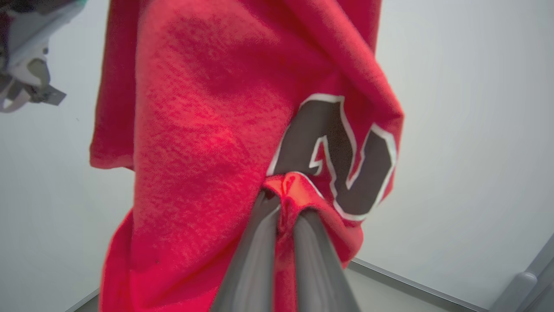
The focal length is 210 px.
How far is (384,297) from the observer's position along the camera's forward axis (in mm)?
642

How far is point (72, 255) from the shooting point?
0.464m

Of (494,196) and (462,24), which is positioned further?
(494,196)

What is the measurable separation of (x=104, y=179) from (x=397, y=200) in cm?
73.4

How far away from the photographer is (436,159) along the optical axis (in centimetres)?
48.7

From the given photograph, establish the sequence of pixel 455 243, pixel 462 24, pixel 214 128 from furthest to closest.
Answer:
pixel 455 243 → pixel 462 24 → pixel 214 128

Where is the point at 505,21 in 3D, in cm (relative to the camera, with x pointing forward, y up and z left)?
(35.7, 24.7, -42.1)

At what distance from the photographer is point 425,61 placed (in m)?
0.437

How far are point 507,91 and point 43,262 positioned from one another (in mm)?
1006

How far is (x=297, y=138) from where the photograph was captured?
4.23 inches

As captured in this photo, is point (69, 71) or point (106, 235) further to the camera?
point (106, 235)

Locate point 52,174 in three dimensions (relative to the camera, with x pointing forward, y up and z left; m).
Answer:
(0.401, -0.038, 0.445)

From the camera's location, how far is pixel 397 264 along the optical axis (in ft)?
2.017

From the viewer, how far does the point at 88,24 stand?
410 mm

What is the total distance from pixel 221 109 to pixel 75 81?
0.545 metres

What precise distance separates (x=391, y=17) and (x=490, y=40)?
0.189m

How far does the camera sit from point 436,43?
1.373 ft
